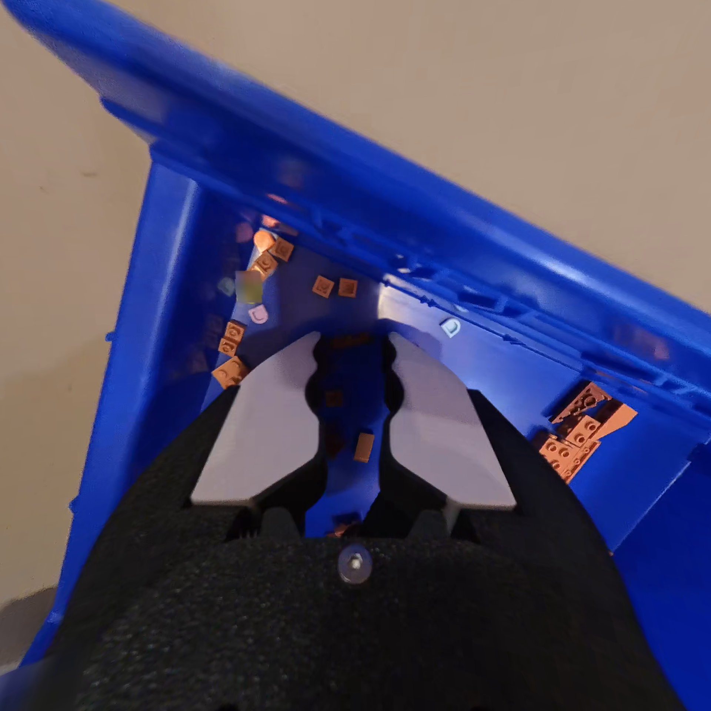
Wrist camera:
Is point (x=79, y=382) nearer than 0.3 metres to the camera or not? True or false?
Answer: true
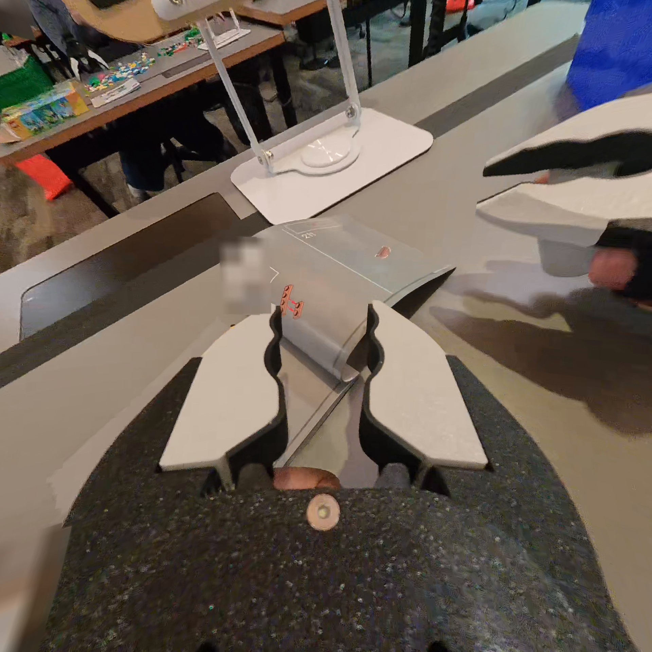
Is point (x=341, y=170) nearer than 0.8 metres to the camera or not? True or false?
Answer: true
